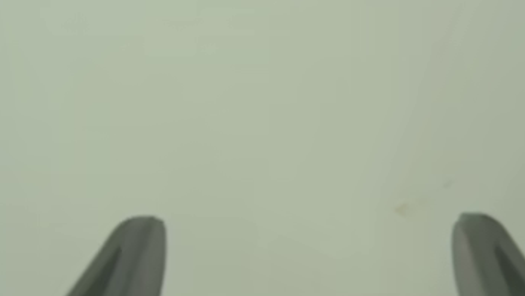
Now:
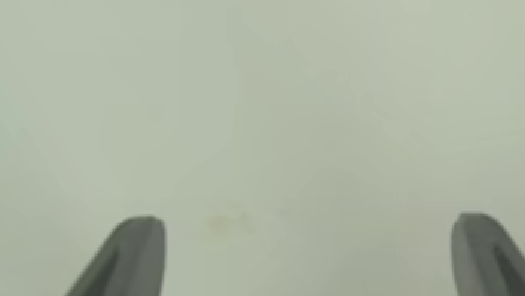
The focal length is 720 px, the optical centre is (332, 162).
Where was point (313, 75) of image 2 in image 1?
[436, 85]
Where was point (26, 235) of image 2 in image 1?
[273, 267]
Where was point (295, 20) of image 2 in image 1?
[412, 54]
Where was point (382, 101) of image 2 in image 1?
[491, 85]
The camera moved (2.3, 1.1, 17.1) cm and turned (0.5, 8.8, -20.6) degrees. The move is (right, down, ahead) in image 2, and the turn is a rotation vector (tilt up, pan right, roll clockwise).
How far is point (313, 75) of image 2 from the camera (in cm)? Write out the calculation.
Same point in image 1: (436, 85)
Lens distortion: small
Without the rotation = (436, 85) rotated by (-0.5, -8.8, 20.6) degrees = (346, 114)
Disparity in y = 114 - 75 = 39 px
Pixels from centre = 114 - 162 = -48 px
Depth = (focal length * move down - pixels from centre * move ahead) / disparity = (720 * 1.1 - (-48) * 17.1) / 39 = (792 - (-820.8)) / 39 = 1612.8 / 39 = 41.4 cm
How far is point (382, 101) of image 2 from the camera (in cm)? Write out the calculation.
Same point in image 1: (491, 85)
Lens distortion: small
Without the rotation = (491, 85) rotated by (-0.5, -8.8, 20.6) degrees = (395, 133)
Disparity in y = 133 - 101 = 32 px
Pixels from centre = 133 - 162 = -29 px
Depth = (focal length * move down - pixels from centre * move ahead) / disparity = (720 * 1.1 - (-29) * 17.1) / 32 = (792 - (-495.9)) / 32 = 1287.9 / 32 = 40.2 cm
